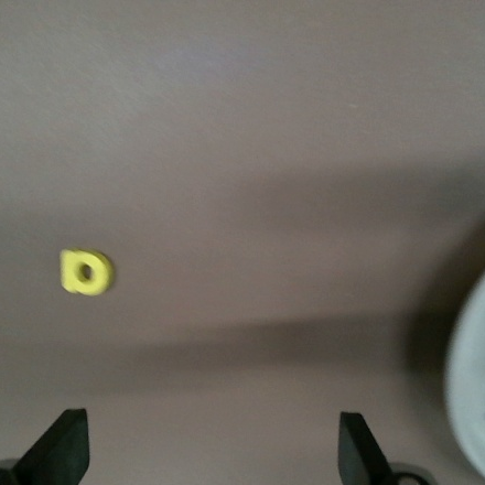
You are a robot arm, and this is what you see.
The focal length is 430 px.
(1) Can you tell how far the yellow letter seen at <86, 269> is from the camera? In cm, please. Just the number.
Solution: 24
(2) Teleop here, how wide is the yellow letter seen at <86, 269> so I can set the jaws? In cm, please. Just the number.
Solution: 3
